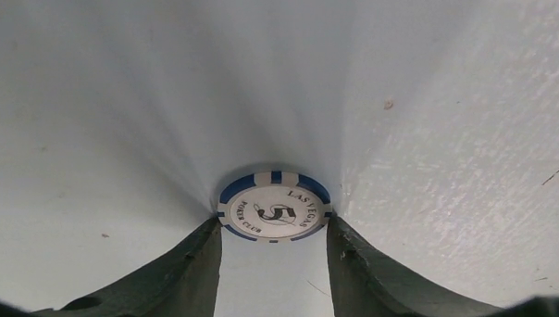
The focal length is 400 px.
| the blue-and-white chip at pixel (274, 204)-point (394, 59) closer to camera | point (394, 59) |
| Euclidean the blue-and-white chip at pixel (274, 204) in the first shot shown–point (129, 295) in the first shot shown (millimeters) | 66 |
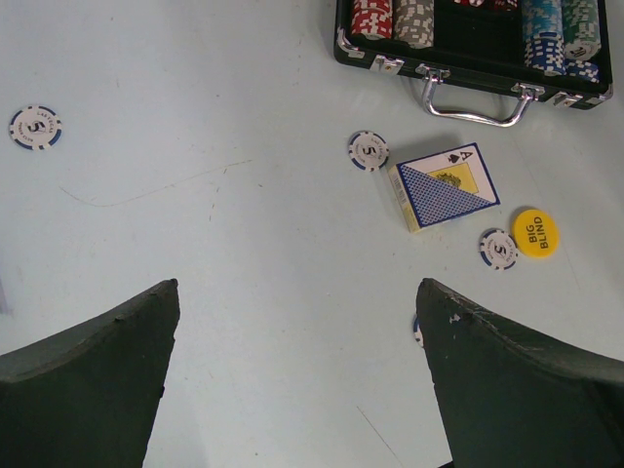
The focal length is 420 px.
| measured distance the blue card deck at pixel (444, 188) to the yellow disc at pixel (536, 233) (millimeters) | 115 |
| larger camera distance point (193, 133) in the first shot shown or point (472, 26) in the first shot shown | point (193, 133) in the first shot shown |
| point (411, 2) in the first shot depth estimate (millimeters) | 84 |
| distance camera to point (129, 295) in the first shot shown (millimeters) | 74 |
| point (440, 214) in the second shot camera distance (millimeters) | 391 |
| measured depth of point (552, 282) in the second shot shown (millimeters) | 424 |
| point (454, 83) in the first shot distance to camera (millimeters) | 101 |
